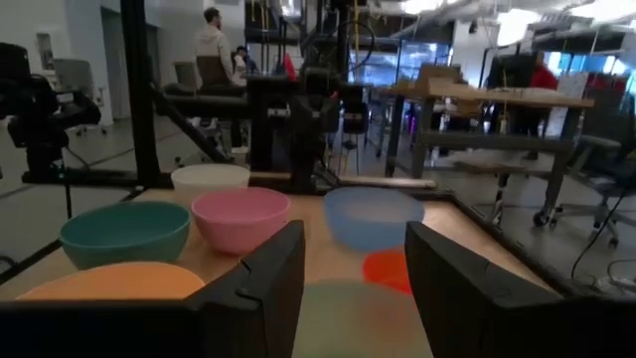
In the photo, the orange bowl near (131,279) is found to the left of the gripper.
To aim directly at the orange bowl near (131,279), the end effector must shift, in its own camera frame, down.
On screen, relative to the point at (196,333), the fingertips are higher.
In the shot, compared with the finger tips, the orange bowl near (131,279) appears lower.
